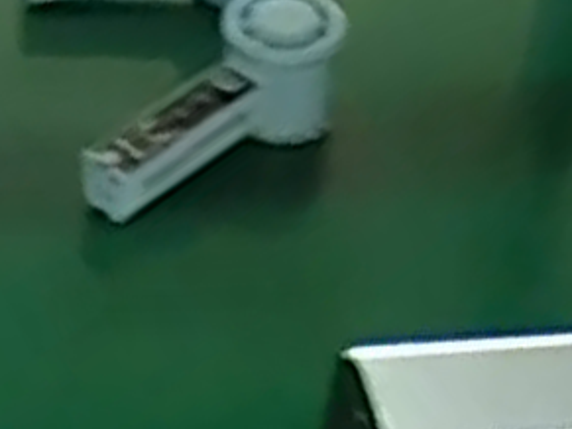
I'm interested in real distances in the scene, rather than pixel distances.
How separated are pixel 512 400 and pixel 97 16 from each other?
0.479m

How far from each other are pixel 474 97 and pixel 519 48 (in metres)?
0.056

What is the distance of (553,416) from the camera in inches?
18.43

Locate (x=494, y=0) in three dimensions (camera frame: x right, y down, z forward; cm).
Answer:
(14.4, -14.9, 110.5)

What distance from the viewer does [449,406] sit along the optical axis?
1.495 ft

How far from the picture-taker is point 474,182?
1200mm

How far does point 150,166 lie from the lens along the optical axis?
70.5 cm

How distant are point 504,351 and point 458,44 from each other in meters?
0.699

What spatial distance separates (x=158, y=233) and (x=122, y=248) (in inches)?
0.84

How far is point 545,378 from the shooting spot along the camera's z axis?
18.35 inches

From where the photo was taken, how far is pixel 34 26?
87.7 cm

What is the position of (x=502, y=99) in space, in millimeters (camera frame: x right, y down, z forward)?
(155, -84, 1150)

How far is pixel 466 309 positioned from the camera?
48.97 inches

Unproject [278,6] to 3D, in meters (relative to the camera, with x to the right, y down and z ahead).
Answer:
(-0.004, -0.101, 0.762)

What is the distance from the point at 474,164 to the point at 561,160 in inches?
2.44

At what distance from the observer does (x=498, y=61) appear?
113.0 centimetres

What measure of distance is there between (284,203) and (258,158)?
0.028 m

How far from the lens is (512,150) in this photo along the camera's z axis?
117.5 cm
